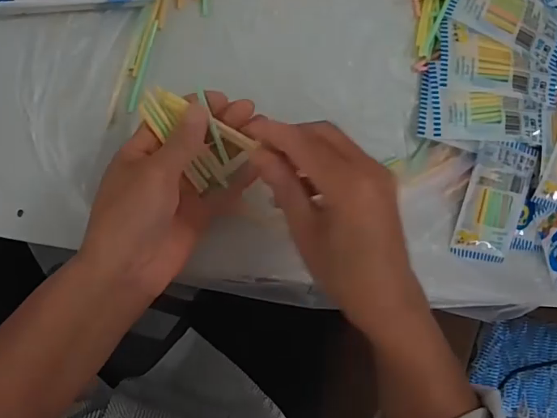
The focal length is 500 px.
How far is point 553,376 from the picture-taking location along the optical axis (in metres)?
0.556

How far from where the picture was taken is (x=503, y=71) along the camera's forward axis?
1.186 ft

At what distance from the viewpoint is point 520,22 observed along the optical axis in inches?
14.24

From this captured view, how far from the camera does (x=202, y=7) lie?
31.3 cm

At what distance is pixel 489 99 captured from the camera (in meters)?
0.364

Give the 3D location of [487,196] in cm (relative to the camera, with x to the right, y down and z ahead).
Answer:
(16.8, -1.0, 37.6)

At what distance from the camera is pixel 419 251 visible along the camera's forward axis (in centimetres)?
36.6

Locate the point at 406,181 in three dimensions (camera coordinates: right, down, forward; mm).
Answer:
(95, -21, 362)

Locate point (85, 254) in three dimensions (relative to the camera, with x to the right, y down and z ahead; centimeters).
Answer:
(-9.5, 2.2, 23.0)

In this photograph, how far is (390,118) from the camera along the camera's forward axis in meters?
0.360

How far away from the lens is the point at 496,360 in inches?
20.53

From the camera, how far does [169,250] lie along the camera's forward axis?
25.5cm
